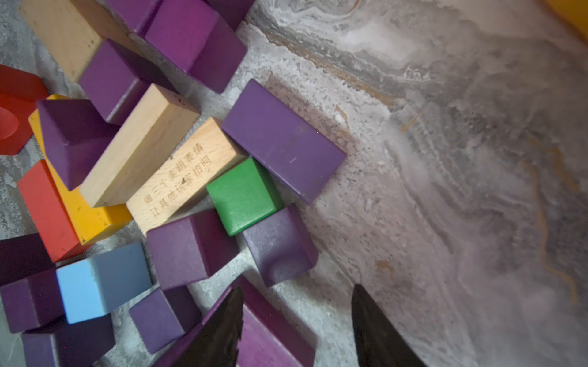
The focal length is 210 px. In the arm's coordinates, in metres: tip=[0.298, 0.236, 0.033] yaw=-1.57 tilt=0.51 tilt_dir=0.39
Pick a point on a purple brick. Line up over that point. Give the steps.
Purple brick: pixel (270, 336)
Going straight down, the gripper lands at: (303, 275)
Error right in the image ≈ -0.015 m
Error up in the image ≈ -0.025 m
Image right, in the arm's axes = (cos(yaw), sin(yaw)) = (cos(-1.57), sin(-1.57)) = (0.001, -1.000)
Image up, in the arm's axes = (-sin(yaw), cos(yaw)) = (1.000, 0.001)
Move = error right × image right + error up × image up = -0.015 × (0.001, -1.000) + (-0.025) × (1.000, 0.001) = (-0.025, 0.015) m
Goal = tip + move = (0.298, 0.236) + (-0.025, 0.015) = (0.273, 0.251) m
Length of the move = √((-0.025)² + 0.015²) = 0.029 m
Already lined up (within 0.02 m)? 0.029 ≥ 0.02, so no
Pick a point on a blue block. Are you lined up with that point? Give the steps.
Blue block: pixel (102, 279)
Going straight down, the gripper lands at: (303, 275)
Error right in the image ≈ -0.108 m
Error up in the image ≈ -0.001 m
Image right, in the arm's axes = (cos(yaw), sin(yaw)) = (cos(-1.57), sin(-1.57)) = (0.001, -1.000)
Image up, in the arm's axes = (-sin(yaw), cos(yaw)) = (1.000, 0.001)
Move = error right × image right + error up × image up = -0.108 × (0.001, -1.000) + (-0.001) × (1.000, 0.001) = (-0.001, 0.108) m
Goal = tip + move = (0.298, 0.236) + (-0.001, 0.108) = (0.297, 0.344) m
Length of the move = √((-0.001)² + 0.108²) = 0.108 m
Lined up (within 0.02 m)? 0.108 ≥ 0.02, so no
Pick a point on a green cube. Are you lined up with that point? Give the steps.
Green cube: pixel (243, 195)
Going straight down, the gripper lands at: (303, 275)
Error right in the image ≈ -0.029 m
Error up in the image ≈ 0.044 m
Image right, in the arm's axes = (cos(yaw), sin(yaw)) = (cos(-1.57), sin(-1.57)) = (0.001, -1.000)
Image up, in the arm's axes = (-sin(yaw), cos(yaw)) = (1.000, 0.001)
Move = error right × image right + error up × image up = -0.029 × (0.001, -1.000) + 0.044 × (1.000, 0.001) = (0.044, 0.029) m
Goal = tip + move = (0.298, 0.236) + (0.044, 0.029) = (0.342, 0.265) m
Length of the move = √(0.044² + 0.029²) = 0.053 m
Lined up (within 0.02 m)? 0.053 ≥ 0.02, so no
